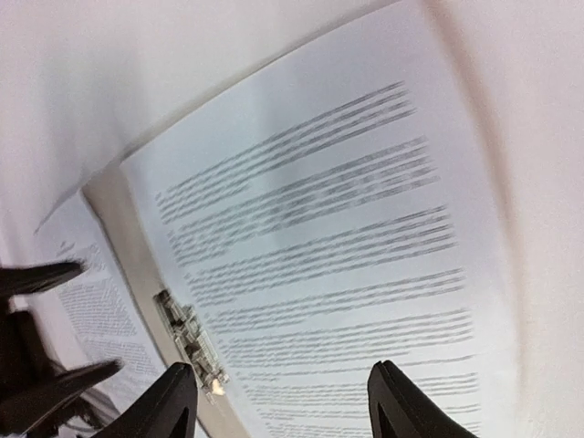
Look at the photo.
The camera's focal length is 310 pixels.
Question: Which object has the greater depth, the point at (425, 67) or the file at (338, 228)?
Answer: the file at (338, 228)

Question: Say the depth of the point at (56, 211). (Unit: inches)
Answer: about 10.6 in

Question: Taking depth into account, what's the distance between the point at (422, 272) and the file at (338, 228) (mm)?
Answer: about 46 mm

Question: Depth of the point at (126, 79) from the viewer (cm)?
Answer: about 18.3 cm

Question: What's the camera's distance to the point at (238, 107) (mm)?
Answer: about 154 mm

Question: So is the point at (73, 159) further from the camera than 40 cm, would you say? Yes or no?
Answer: no

